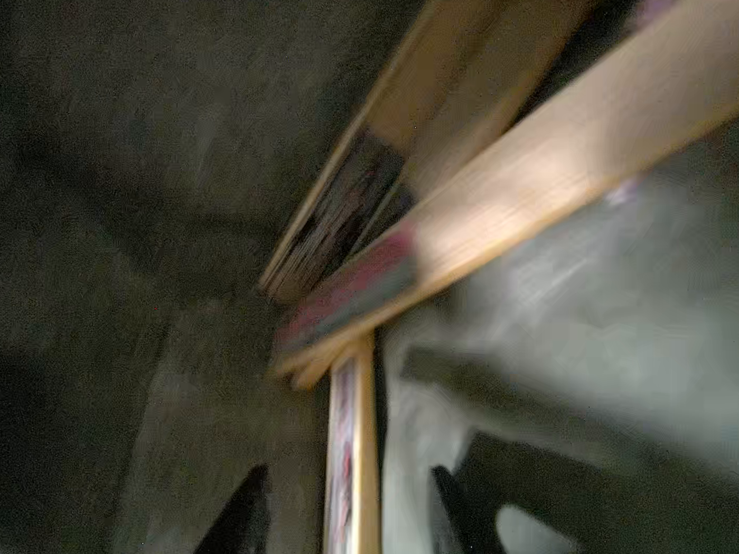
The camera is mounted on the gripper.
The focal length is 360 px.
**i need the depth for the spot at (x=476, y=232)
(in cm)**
That's 9.8 centimeters.

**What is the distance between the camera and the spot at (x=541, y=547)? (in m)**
Looks like 0.082 meters.

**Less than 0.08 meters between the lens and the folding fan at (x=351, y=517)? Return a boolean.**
False

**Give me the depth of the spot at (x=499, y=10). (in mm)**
Approximately 126 millimeters.

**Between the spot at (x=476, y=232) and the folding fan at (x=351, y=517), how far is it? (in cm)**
It's about 10.8 centimeters.

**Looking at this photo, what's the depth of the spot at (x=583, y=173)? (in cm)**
It's about 7.7 centimeters away.

